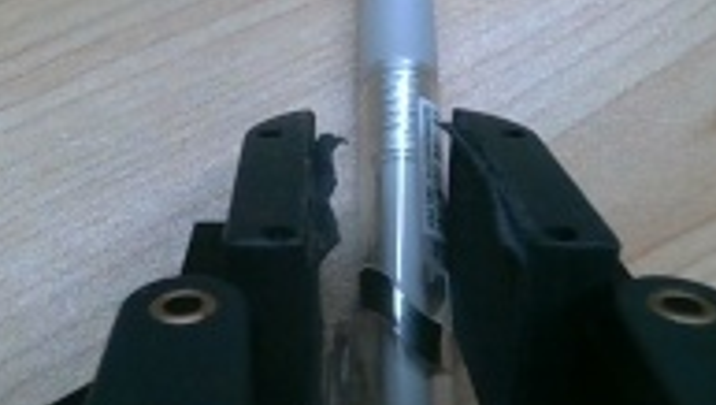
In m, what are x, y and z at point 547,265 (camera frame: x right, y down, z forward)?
(0.017, 0.006, 0.075)

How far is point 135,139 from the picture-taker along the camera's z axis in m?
0.120

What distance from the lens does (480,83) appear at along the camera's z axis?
12.7cm

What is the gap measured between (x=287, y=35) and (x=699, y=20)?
0.069 metres

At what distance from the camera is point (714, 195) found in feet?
0.405

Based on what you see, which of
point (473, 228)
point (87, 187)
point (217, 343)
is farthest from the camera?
point (87, 187)

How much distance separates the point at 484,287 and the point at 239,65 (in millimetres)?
60

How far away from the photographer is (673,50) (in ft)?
0.438

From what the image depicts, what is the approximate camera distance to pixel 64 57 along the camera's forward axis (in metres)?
0.125

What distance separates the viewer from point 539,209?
7.9 cm

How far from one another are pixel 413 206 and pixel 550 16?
0.177 feet

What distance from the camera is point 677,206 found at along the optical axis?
4.81 inches

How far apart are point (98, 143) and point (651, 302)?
0.269 feet

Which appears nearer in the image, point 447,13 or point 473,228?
point 473,228

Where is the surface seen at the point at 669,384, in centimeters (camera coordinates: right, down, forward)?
(2.3, 1.3, 6.3)

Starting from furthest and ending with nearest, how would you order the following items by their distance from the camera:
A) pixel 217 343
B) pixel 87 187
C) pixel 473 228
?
pixel 87 187
pixel 473 228
pixel 217 343

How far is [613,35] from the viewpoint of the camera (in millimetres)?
134

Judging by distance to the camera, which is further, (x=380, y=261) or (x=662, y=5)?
(x=662, y=5)

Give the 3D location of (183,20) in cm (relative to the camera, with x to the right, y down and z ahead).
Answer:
(-2.9, -3.0, 12.9)

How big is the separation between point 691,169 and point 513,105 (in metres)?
0.028

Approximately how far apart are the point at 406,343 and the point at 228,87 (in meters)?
0.053

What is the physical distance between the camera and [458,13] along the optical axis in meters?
0.134
